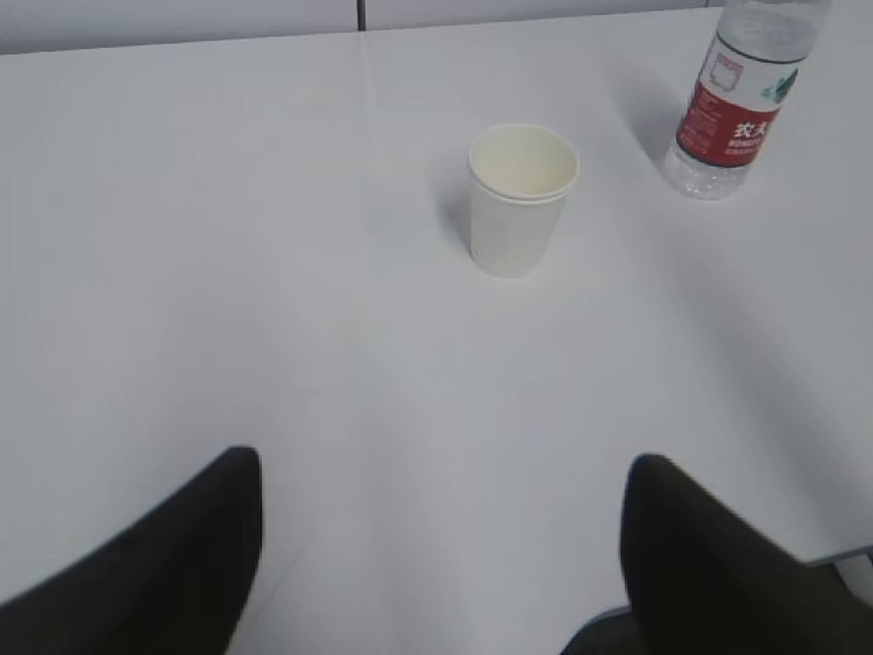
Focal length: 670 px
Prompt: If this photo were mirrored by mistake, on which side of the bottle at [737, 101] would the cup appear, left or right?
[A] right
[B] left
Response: [A] right

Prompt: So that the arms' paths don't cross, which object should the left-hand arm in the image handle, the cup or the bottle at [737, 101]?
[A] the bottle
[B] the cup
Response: [B] the cup

